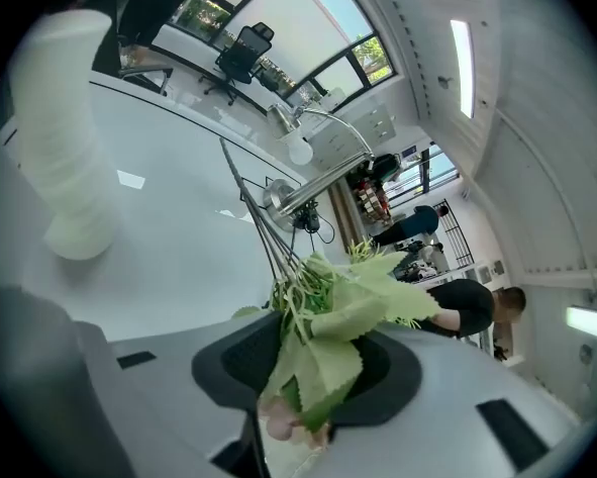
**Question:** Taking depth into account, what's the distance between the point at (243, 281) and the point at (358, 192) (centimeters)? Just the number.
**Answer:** 410.6

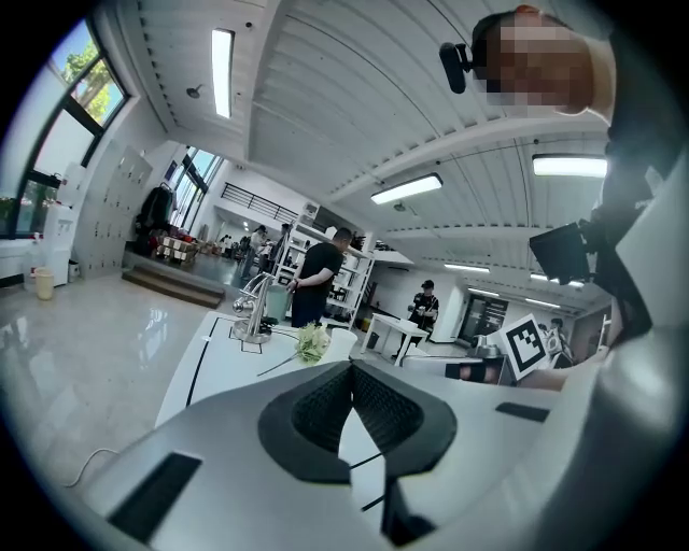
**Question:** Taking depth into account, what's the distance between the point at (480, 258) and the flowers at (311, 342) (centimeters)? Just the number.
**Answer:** 455.2

